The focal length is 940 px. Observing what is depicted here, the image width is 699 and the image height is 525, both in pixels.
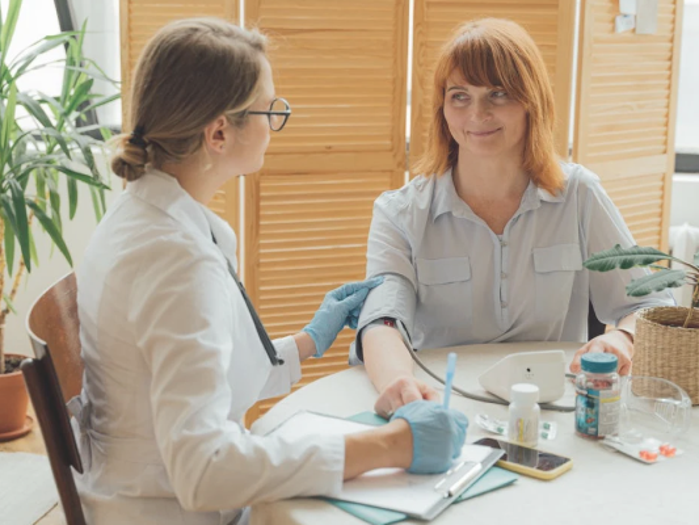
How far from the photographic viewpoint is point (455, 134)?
2.02 meters

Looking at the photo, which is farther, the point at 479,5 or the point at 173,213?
the point at 479,5

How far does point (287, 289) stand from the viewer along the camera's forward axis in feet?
9.27

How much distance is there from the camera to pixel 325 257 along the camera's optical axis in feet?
9.33

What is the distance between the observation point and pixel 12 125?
9.81ft

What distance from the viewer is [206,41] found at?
133 cm

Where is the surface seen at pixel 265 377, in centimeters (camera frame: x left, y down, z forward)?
(14, 19, 156)

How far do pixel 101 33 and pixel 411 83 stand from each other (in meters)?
1.49

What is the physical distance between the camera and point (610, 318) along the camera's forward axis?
2004mm

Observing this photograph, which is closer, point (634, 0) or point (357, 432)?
point (357, 432)

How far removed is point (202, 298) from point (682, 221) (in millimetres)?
2619

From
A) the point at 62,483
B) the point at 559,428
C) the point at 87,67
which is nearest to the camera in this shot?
the point at 62,483

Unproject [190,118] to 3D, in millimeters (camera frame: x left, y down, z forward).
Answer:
(224, -203, 1341)

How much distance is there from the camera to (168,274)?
1243mm

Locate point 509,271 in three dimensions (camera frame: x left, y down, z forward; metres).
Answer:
(-0.34, 0.02, 2.02)

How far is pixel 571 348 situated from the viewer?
1881mm

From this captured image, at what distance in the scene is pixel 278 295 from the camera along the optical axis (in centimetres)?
282

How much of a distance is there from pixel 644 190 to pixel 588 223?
3.87 feet

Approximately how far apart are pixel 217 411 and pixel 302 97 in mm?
1680

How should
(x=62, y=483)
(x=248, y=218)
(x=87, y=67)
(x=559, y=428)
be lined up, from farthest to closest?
(x=87, y=67)
(x=248, y=218)
(x=559, y=428)
(x=62, y=483)

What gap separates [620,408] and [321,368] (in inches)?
60.1

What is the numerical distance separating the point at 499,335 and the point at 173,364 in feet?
3.26

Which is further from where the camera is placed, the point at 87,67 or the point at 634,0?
the point at 87,67
